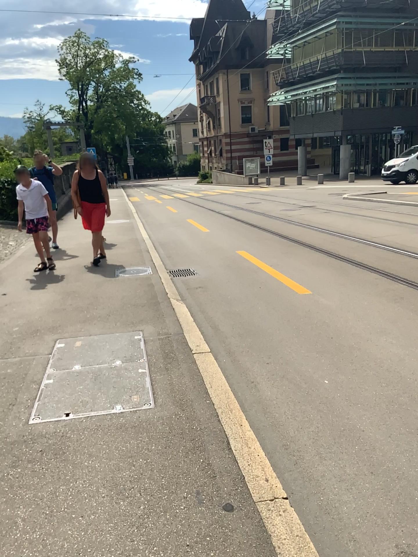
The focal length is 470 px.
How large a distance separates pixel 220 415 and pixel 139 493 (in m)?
0.74

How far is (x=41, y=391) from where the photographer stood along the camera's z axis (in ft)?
10.1

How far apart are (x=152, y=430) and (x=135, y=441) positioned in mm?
130

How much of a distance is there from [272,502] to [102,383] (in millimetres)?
1558

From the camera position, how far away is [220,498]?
2.04m

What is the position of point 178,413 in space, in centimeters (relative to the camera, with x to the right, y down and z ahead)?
(-17, 83, 276)

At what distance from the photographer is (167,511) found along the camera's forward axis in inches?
77.4

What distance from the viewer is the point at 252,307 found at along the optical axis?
491 centimetres

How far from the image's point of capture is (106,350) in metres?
3.74

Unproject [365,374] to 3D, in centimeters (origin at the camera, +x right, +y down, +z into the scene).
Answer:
(111, 72, 331)

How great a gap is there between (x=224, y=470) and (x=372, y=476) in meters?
0.71

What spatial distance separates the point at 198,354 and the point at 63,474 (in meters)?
1.52

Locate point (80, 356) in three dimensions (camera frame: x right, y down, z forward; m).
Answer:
(-0.98, 0.65, 3.61)

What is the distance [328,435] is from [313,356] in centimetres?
111

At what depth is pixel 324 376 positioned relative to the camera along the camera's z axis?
331 cm

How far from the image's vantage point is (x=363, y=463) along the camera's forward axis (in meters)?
2.33

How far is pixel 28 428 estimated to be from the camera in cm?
264

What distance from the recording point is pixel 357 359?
3.57m
